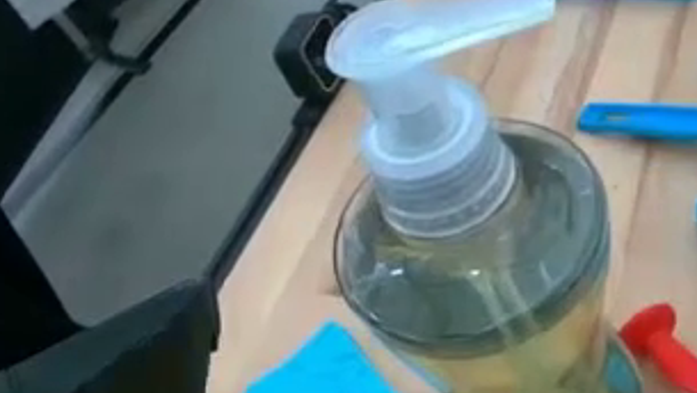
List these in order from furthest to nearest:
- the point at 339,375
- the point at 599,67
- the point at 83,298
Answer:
the point at 83,298 > the point at 599,67 > the point at 339,375

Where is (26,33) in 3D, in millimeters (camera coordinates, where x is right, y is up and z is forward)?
(-951, 486, 2244)

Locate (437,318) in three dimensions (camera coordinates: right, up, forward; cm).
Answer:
(1.8, -2.5, 15.0)

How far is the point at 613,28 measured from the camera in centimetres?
47.4

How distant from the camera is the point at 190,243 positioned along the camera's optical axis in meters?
1.77

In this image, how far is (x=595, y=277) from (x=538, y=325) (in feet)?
0.06

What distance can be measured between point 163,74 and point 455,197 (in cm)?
232.3

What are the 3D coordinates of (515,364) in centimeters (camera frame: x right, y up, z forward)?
(3.6, -3.6, 15.5)

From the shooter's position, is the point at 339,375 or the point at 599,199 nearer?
the point at 599,199

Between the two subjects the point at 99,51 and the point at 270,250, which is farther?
the point at 99,51

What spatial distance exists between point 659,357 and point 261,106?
1.79 metres

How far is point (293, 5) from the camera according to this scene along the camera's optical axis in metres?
2.34

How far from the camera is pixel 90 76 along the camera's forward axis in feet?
8.00

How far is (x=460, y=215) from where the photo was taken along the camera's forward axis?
0.477 feet

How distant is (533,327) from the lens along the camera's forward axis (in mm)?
147

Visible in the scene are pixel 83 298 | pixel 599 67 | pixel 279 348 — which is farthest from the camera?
pixel 83 298

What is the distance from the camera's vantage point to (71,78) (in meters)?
2.40

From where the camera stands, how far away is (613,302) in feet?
1.14

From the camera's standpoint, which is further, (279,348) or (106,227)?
(106,227)

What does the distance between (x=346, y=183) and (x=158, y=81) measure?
6.485 feet

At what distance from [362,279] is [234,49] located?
7.271 ft

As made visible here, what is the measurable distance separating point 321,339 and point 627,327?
0.508ft

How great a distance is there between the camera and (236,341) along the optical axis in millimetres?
427
